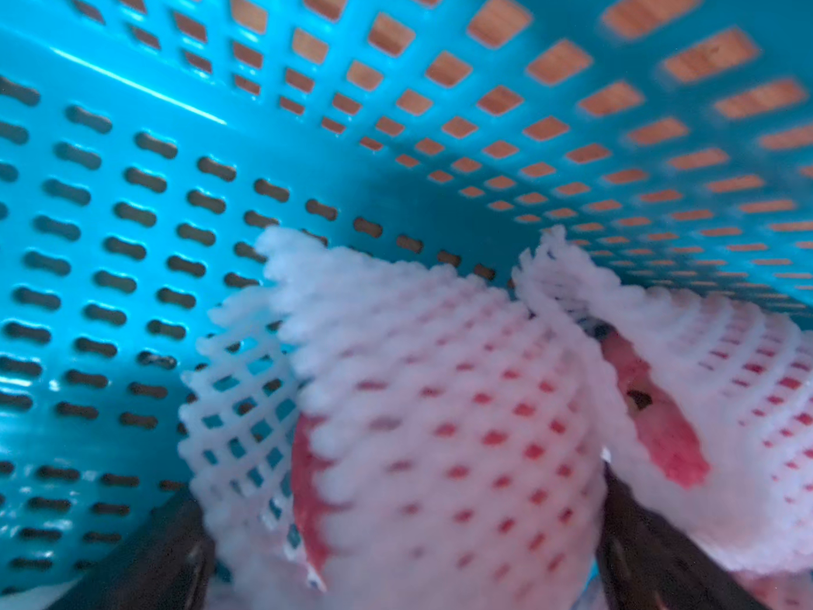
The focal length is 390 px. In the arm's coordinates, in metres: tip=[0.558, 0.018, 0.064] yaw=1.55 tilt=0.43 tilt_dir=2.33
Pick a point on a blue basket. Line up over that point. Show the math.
Blue basket: pixel (132, 89)
Spot straight below the gripper: (370, 397)
Error right in the picture ≈ -0.061 m
Error up in the picture ≈ 0.089 m
Picture right, in the arm's axes = (cos(yaw), sin(yaw)) = (cos(1.55), sin(1.55)) = (0.021, 1.000)
Picture up, in the arm's axes = (-sin(yaw), cos(yaw)) = (-1.000, 0.021)
Move = error right × picture right + error up × picture up = -0.061 × (0.021, 1.000) + 0.089 × (-1.000, 0.021) = (-0.090, -0.059) m
Goal = tip + move = (0.558, 0.018) + (-0.090, -0.059) = (0.468, -0.041) m
Distance to move = √((-0.090)² + (-0.059)²) = 0.108 m
Already lined up (within 0.02 m)? 0.108 ≥ 0.02, so no
